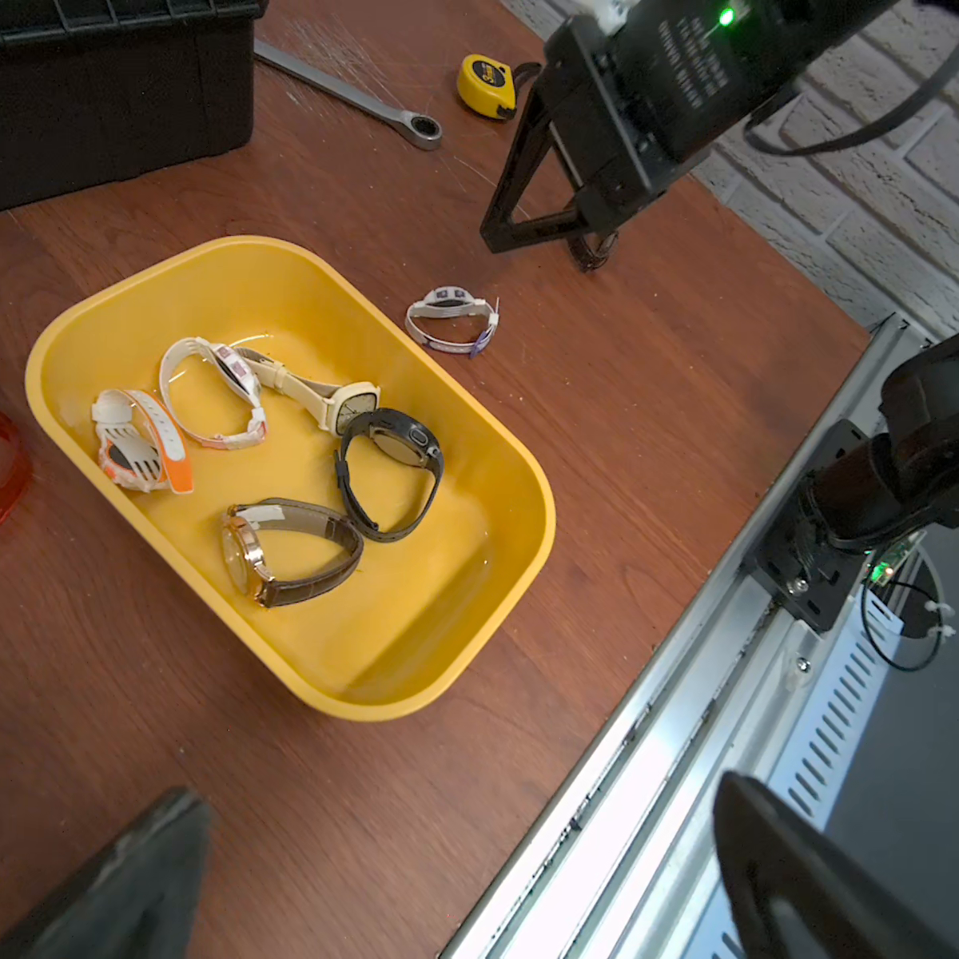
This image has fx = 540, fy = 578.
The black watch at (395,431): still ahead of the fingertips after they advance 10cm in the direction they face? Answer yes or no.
yes
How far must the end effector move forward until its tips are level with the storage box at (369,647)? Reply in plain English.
Only counting the approach direction, the storage box at (369,647) is forward of the fingertip plane by 6.2in.
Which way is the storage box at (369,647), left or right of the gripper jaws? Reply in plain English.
To grasp the storage box at (369,647), the jaws have to slide left.
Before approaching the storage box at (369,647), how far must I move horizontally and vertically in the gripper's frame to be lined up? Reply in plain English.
To line the gripper up with the storage box at (369,647) in its own frame, it should move 2.1in to the left and 4.5in down.
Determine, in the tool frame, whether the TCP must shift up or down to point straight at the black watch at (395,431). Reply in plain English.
In the gripper frame, pointing straight at the black watch at (395,431) requires the gripper to move down.
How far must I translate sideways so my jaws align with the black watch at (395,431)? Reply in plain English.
For the fingers to line up with the black watch at (395,431), the hand should shift 1.7in to the left.
